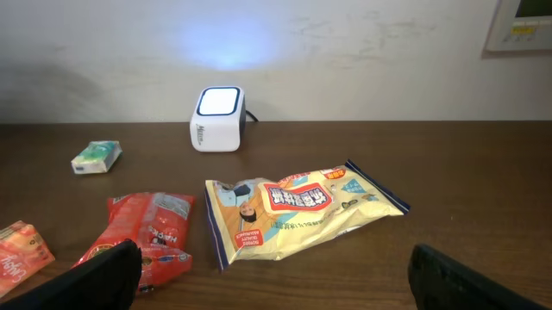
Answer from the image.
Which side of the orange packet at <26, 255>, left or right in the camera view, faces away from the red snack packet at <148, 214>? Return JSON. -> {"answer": "left"}
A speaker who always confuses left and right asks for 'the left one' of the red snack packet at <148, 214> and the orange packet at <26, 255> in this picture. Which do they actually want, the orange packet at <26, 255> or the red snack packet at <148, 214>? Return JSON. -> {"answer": "the red snack packet"}
